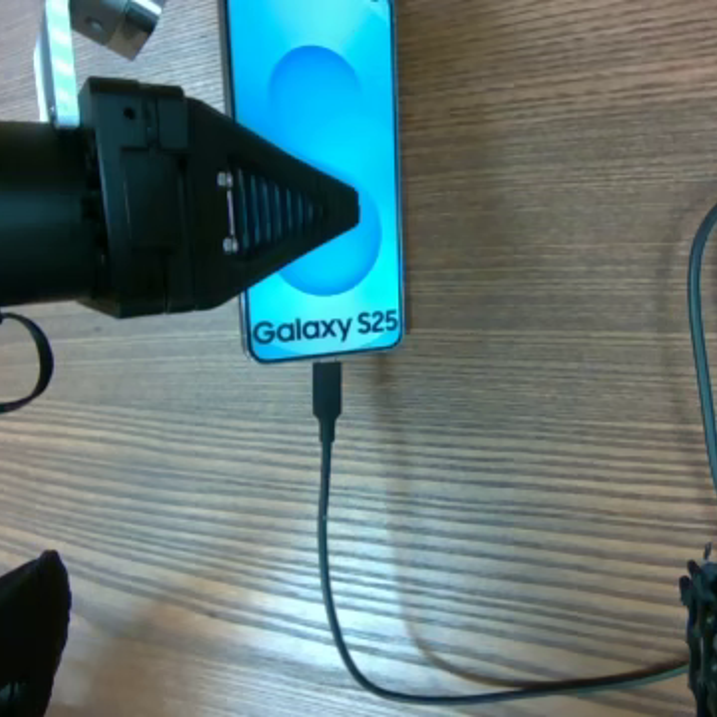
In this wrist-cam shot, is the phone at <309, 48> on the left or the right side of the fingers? left
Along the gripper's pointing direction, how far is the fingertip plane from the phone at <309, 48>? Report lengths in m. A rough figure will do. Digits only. 0.19
